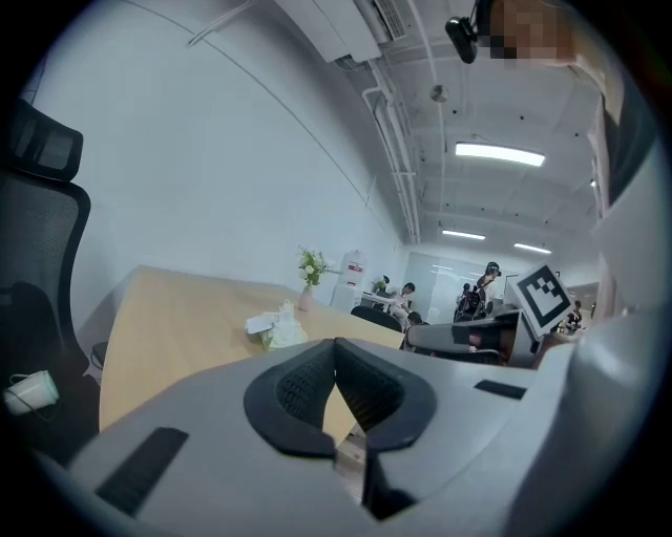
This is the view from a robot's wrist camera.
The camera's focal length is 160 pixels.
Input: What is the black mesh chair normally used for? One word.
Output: Sitting
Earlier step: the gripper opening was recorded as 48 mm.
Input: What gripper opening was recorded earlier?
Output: The recorded gripper opening was 48 mm.
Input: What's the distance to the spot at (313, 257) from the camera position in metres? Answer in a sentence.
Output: It's about 0.67 m away.
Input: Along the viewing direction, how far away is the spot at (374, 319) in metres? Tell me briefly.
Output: 1.14 m or so.
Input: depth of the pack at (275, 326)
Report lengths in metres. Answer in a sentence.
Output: The camera is 0.35 m from the pack at (275, 326).
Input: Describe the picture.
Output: A fisheye view from a gripper shows a light wooden table with a pack of tissues and a vase of flowers, a black mesh chair on the left, and people in a white-walled office behind.
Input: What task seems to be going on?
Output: The gripper seems to be reaching toward the tissue pack on the table, perhaps to pick it up.
